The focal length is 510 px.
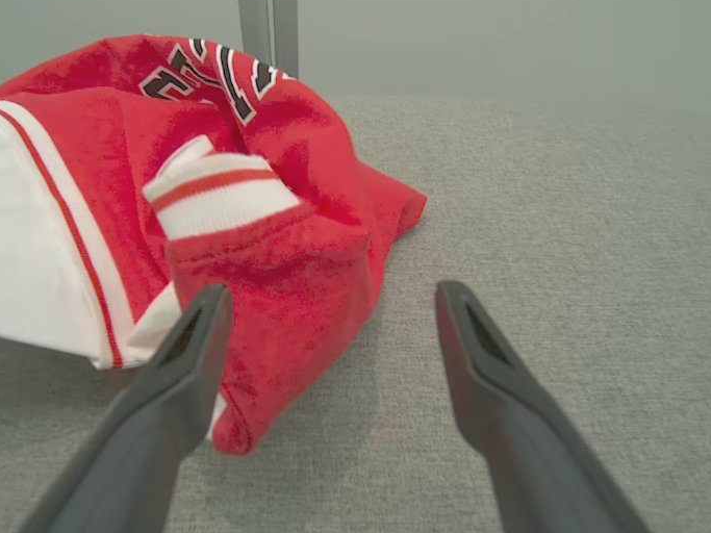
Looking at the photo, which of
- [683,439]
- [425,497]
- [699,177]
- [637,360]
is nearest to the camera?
[425,497]

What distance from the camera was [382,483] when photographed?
16.9cm

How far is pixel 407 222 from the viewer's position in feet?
0.85

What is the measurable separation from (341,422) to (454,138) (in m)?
0.23

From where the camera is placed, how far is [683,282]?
0.25 m

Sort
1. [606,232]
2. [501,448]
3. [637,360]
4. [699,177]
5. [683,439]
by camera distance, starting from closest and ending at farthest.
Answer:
[501,448] → [683,439] → [637,360] → [606,232] → [699,177]

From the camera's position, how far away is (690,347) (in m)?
0.22

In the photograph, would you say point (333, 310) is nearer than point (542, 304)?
Yes

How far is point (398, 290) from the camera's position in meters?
0.23

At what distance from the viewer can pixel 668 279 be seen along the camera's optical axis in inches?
9.97

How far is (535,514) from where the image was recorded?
67 mm

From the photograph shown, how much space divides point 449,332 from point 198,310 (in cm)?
4.7

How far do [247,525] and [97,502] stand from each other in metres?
0.11

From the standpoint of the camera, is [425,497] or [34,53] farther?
[34,53]

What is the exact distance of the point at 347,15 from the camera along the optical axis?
25.92 inches

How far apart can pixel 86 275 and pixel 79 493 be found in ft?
0.45

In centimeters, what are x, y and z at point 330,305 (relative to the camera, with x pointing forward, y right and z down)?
(17.1, -0.8, 1.3)

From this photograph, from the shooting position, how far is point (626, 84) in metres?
0.72

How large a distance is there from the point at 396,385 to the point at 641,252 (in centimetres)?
15.6

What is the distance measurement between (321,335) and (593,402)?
10.7 cm

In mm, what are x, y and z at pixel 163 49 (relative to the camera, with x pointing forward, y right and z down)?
(229, -89, -101)

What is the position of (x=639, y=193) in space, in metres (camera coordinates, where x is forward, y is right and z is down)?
(0.313, 0.166, -0.043)

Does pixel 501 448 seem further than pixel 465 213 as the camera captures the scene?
No
